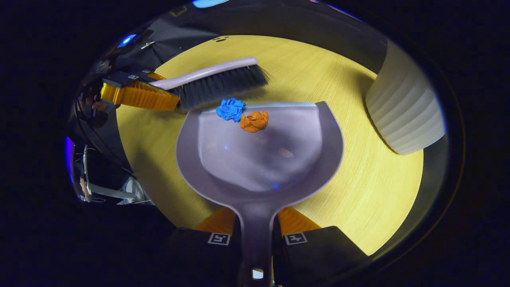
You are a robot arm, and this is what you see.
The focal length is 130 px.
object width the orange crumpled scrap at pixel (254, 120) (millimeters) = 38
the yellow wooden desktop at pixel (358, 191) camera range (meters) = 0.132
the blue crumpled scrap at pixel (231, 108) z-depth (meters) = 0.175
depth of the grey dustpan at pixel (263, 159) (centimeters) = 16.1
